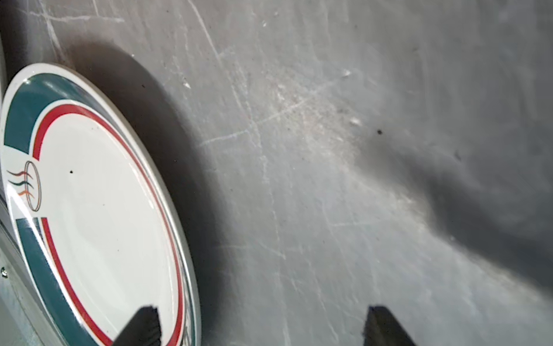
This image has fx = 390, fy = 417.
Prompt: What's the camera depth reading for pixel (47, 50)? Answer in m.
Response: 0.216 m, roughly.

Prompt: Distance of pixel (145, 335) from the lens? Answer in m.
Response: It's about 0.090 m away.

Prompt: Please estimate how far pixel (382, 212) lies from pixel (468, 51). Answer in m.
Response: 0.052 m

